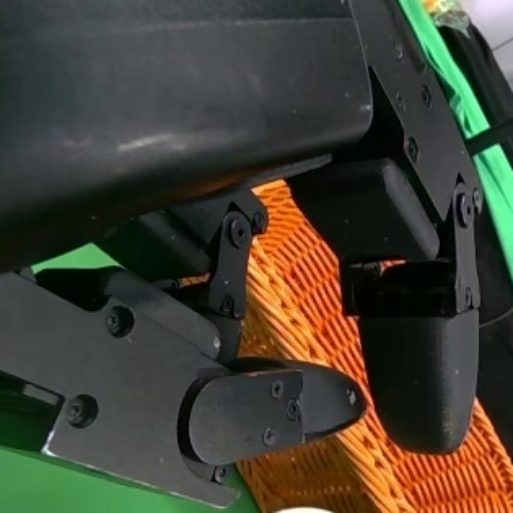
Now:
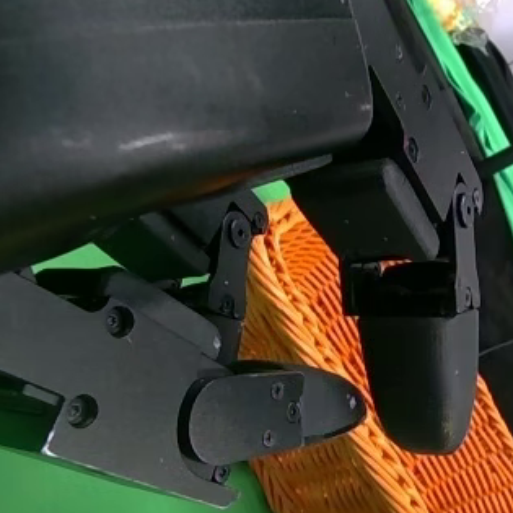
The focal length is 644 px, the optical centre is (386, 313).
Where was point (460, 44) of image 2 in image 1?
[441, 26]
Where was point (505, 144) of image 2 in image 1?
[485, 125]
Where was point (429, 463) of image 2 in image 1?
hidden
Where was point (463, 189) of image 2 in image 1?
on the gripper
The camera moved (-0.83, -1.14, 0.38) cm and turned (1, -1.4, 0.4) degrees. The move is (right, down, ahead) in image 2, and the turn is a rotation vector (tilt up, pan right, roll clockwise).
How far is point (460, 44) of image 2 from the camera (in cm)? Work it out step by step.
Same point in image 1: (441, 26)
Lens distortion: small
With the camera's turn undone = (441, 26) rotated by (-1, 1.4, -0.4) degrees = (454, 38)
Shift in x = 454 − 460 = -6 px, too small to triangulate
Estimated depth ≈ 106.9 cm
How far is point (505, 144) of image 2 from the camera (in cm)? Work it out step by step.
Same point in image 1: (485, 125)
Lens distortion: small
With the camera's turn undone = (485, 125) rotated by (-1, 1.4, -0.4) degrees = (499, 136)
Shift in y = 136 − 144 = -8 px, too small to triangulate
Estimated depth ≈ 105.5 cm
